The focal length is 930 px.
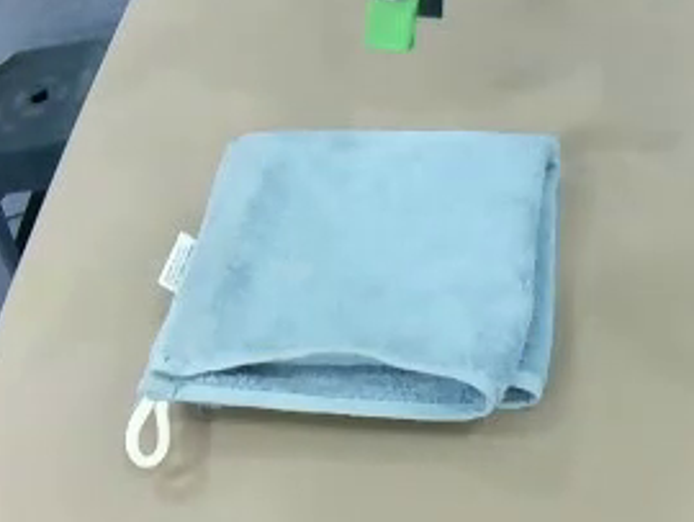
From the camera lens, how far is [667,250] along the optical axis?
449mm

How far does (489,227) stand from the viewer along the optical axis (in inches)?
18.59

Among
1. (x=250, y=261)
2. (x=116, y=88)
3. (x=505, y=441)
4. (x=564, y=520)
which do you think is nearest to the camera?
(x=564, y=520)

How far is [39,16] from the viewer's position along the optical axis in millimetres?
2463

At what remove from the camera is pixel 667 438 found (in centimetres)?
38.2

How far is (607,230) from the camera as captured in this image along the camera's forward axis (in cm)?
46.3

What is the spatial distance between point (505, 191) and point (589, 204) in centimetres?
4.5

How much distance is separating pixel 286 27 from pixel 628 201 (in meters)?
0.277

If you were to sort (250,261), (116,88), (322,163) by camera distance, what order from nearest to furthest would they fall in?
(250,261) < (322,163) < (116,88)

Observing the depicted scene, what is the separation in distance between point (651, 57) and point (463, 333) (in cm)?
23.6

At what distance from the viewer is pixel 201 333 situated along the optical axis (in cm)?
45.9

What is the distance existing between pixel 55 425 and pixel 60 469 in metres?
0.026

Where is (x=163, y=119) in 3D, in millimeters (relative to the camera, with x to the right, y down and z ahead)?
(-118, -91, 587)

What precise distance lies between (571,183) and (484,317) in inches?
4.01

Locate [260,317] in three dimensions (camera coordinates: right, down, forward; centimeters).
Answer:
(-4.3, 2.8, 46.0)

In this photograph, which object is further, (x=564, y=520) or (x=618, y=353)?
(x=618, y=353)

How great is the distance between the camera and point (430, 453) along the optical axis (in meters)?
0.399

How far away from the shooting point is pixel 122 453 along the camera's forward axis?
0.428 metres

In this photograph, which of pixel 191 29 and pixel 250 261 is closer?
pixel 250 261

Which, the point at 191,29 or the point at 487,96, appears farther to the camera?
the point at 191,29

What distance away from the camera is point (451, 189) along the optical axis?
0.496 meters

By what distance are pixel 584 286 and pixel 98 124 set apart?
334mm

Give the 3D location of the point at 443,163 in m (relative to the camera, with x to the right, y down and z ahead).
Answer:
(0.052, -0.054, 0.508)
